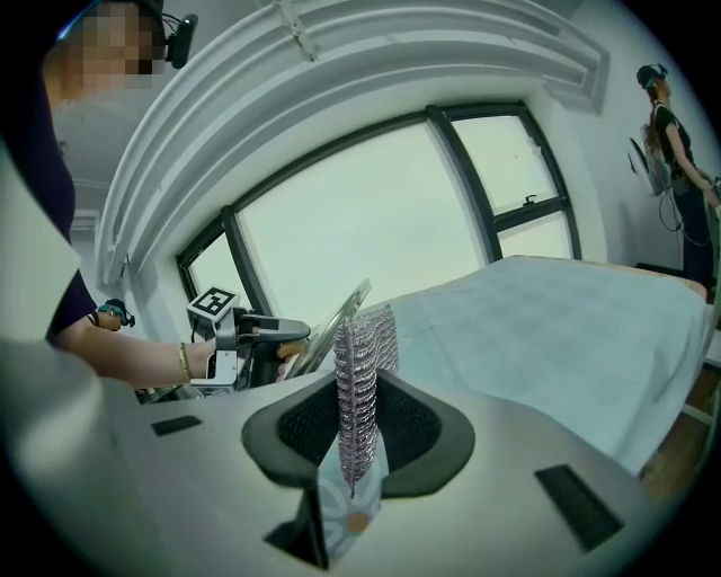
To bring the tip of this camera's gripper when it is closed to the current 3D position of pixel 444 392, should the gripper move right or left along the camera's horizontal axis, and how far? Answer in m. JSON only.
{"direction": "right", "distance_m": 0.046}

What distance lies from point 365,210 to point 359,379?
1.141 m

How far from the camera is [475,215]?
911 millimetres

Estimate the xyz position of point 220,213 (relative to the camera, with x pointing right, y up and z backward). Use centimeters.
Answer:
(-119.9, 62.6, -115.6)

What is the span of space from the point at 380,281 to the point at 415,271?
24.4 centimetres

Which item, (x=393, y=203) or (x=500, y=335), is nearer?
(x=500, y=335)

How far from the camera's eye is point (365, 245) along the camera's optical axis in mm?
1118

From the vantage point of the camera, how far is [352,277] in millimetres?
1170

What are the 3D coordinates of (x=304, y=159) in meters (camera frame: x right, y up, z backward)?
(-0.388, 0.902, -1.014)

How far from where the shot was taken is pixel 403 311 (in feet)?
1.935

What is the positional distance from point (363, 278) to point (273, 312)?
80.1cm

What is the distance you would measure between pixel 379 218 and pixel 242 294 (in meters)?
1.292

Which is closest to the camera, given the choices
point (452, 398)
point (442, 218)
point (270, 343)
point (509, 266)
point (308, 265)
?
point (452, 398)

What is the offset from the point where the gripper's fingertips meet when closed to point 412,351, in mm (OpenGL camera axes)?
(123, -88, -240)

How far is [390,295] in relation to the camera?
1150mm

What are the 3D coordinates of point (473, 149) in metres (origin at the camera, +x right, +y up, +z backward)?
(0.785, 0.940, -0.843)

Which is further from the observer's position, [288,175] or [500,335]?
[288,175]

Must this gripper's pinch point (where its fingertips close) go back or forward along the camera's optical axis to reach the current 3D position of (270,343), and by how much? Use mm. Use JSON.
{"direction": "forward", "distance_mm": 130}

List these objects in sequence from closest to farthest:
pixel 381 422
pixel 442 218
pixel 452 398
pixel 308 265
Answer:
1. pixel 452 398
2. pixel 381 422
3. pixel 442 218
4. pixel 308 265

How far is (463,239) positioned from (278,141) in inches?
51.68

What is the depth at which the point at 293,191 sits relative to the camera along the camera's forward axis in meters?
1.125

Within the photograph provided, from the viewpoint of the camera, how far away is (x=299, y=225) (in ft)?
3.824

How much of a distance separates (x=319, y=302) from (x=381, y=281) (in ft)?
1.588

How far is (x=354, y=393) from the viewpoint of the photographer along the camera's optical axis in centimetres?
8.0

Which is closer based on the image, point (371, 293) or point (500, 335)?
point (500, 335)

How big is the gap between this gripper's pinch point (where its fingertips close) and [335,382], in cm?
2.2

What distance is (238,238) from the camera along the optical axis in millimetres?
1179
